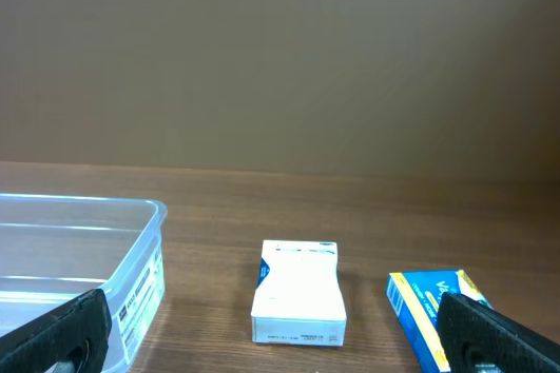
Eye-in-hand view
horizontal and vertical fingertip correction for the white box at column 298, row 315: 13 mm right and 147 mm down
the container at column 61, row 262 depth along approach from fingertips: 241 mm
the container at column 61, row 262 L-R distance from jaws: 254 mm left
